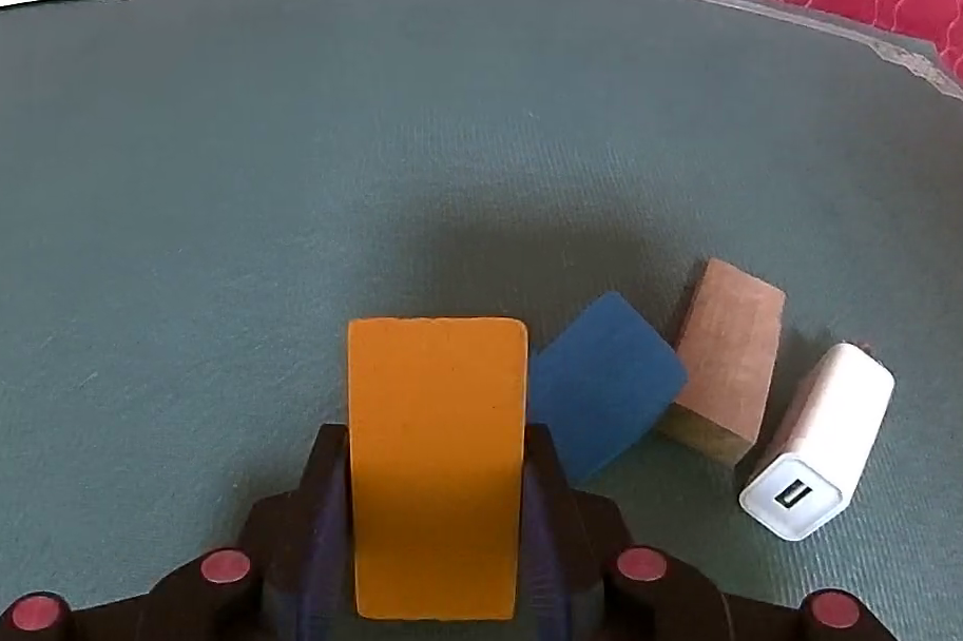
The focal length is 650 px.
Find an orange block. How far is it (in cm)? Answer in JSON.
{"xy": [432, 386], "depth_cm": 10.5}
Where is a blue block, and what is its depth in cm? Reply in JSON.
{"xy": [608, 376], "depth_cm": 14.6}
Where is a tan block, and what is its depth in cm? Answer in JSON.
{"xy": [731, 333], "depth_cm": 16.4}
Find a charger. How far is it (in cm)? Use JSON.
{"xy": [802, 486], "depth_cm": 12.6}
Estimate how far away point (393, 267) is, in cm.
18.9
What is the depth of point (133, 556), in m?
0.12
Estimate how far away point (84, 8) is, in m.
0.29
